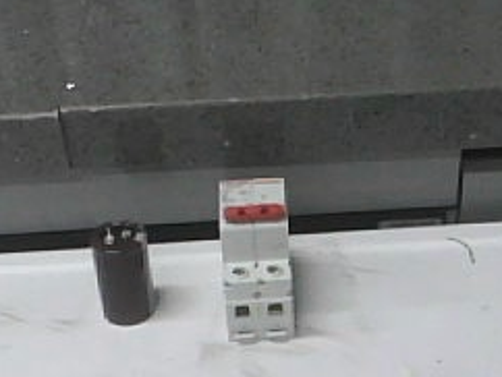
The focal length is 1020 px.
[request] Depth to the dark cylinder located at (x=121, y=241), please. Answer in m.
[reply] 0.535 metres
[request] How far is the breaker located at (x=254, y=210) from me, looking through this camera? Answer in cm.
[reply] 51.7 centimetres
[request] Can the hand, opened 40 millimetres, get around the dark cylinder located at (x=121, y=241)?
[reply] Yep
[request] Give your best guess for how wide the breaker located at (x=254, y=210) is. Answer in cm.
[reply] 3.4 centimetres
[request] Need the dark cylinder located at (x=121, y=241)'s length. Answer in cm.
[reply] 5.6 centimetres
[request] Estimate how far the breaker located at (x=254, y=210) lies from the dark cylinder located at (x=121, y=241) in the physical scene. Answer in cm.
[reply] 7.4 centimetres
